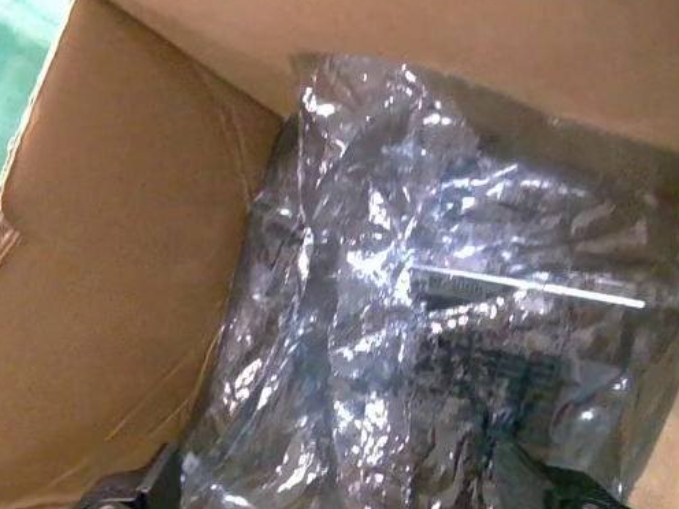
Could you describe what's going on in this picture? The camera looks down into a brown cardboard container holding something wrapped in shiny, crinkled, see-through plastic. Bright reflections on the plastic make the dark contents hard to identify. A bit of green surface shows in the top left corner, and dark gripper parts poke in along the bottom edge.
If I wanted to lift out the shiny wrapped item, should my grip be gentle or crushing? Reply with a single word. Gentle
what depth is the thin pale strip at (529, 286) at ~19.3 cm.
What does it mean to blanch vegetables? Boiling them briefly, then cooling them in iced water
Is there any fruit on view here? No, there isn't any fruit in view.
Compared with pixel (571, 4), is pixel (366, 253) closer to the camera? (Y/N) N.
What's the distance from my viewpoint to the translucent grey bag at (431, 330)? ~20.5 cm.
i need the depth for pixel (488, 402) ~20.0 cm.
